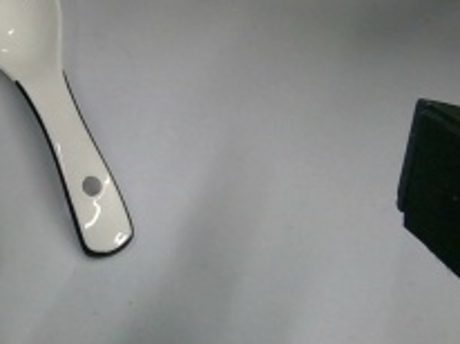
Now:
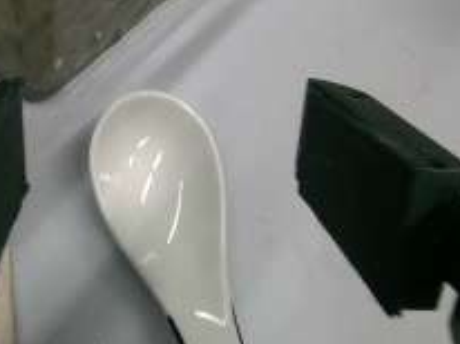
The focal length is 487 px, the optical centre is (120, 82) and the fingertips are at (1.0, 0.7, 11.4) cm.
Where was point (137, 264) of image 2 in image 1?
out of view
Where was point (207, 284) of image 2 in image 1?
[46, 59]
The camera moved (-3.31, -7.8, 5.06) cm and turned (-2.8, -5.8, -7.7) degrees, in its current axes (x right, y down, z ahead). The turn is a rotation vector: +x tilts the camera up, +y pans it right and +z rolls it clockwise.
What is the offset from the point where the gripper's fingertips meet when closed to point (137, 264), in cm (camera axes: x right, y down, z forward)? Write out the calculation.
Same point in image 1: out of view, so can't triangulate
Depth ≈ 14.4 cm
Right of the camera = (x - centre x) · depth / focal length = (137 - 120) · 14.4 / 487 = 0.5 cm
Down from the camera = (y - centre y) · depth / focal length = (264 - 82) · 14.4 / 487 = 5.4 cm
From the fingertips = (right, down, depth) - fingertips = (0.5, 5.4, 14.4) - (1.0, 0.7, 11.4) = (-0.5, 4.7, 3.0) cm
Would closing now pinch that exact spot? no
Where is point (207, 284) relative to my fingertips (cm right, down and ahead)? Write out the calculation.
Same point in image 1: (46, 59)
Lens distortion: small
With the camera's turn undone = (46, 59) rotated by (2.8, 5.8, 7.7) degrees = (101, 29)
Parallax in y = 29 - 284 = -255 px
Pixels from centre = 29 - 82 = -53 px
Depth = (focal length · move down - pixels from centre · move ahead) / parallax = (487 · (-7.8) - (-53) · 5.06) / (-255) = (-3798.6 - (-268.18)) / (-255) = -3530.42 / (-255) = 13.8 cm
Right of the camera = (x - centre x) · depth / focal length = (207 - 120) · 13.8 / 487 = 2.5 cm
Down from the camera = (y - centre y) · depth / focal length = (284 - 82) · 13.8 / 487 = 5.7 cm
From the fingertips = (right, down, depth) - fingertips = (2.5, 5.7, 13.8) - (1.0, 0.7, 11.4) = (1.5, 5.0, 2.4) cm
Would closing now pinch that exact spot? no
